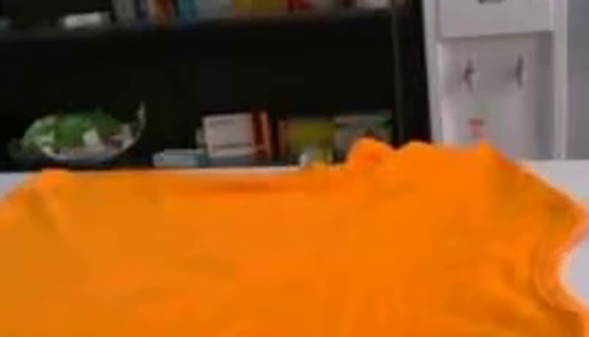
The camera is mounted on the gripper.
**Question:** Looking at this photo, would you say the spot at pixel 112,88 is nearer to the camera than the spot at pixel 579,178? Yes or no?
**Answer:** no

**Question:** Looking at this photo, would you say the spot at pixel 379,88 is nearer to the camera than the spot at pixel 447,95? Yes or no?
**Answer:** no

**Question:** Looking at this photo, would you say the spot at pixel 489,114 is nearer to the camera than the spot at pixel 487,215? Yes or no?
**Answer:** no

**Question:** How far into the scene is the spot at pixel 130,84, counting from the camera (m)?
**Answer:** The camera is 2.23 metres from the spot at pixel 130,84.

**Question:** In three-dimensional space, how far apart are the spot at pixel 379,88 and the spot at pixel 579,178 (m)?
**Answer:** I'd say 1.41 metres.

